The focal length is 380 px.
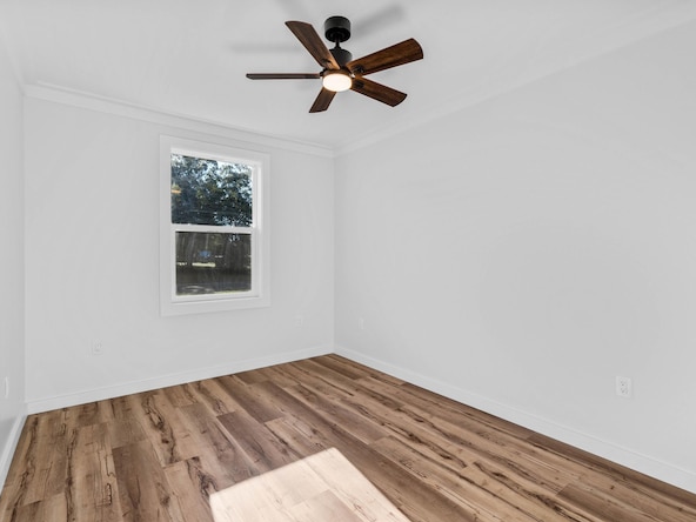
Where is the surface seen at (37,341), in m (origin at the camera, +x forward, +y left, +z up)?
(2.86, 2.35, -0.61)

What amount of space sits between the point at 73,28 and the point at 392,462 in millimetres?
3085

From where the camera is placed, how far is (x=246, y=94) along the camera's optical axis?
3013 millimetres

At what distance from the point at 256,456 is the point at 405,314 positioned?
73.5 inches

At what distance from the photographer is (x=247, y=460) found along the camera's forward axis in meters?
2.25

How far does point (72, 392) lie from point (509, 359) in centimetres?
339

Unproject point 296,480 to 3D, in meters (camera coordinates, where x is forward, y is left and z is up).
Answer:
(2.05, 0.28, -1.19)

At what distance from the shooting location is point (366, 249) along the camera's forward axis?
161 inches

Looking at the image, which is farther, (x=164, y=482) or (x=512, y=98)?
(x=512, y=98)

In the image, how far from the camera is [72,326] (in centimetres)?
299

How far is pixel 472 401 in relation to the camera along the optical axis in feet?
9.95

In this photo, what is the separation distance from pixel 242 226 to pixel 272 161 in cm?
77

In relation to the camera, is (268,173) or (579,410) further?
(268,173)

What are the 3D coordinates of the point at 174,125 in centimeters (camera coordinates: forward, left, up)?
(345, 157, 123)

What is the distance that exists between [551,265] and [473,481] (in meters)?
1.44

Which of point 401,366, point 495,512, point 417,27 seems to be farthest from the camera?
point 401,366

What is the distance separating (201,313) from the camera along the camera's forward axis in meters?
3.62

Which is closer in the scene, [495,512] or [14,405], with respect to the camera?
[495,512]

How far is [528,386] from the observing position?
2680mm

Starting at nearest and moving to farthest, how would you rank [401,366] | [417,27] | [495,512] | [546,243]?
1. [495,512]
2. [417,27]
3. [546,243]
4. [401,366]

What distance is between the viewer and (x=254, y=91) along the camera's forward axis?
9.69 ft

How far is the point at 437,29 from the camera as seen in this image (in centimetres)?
218

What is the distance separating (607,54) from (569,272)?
1.31 meters
